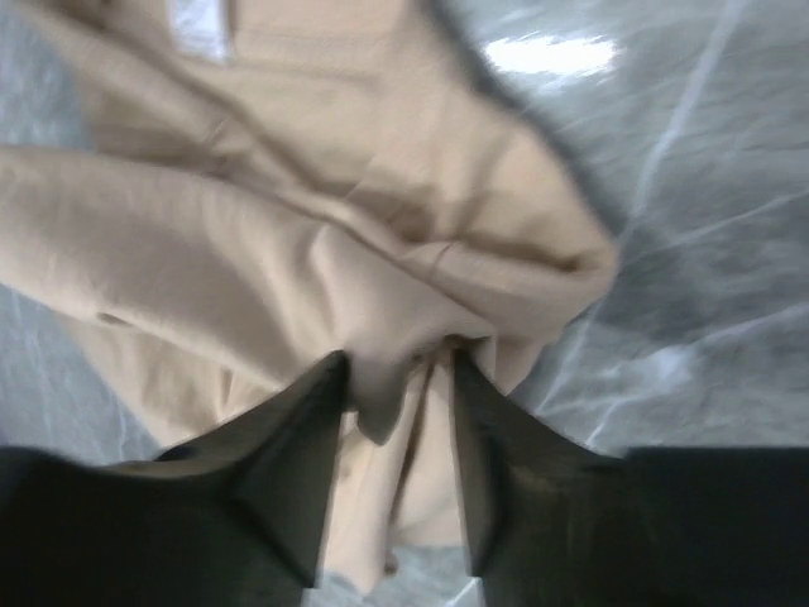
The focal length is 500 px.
end effector tip to the tan cloth at column 310, row 196 distance: 7.1 cm
L/R of the small white label at column 197, row 22 w.r.t. gripper: Left
the small white label at column 197, row 22 depth along approach from the gripper tips: 11.8 cm
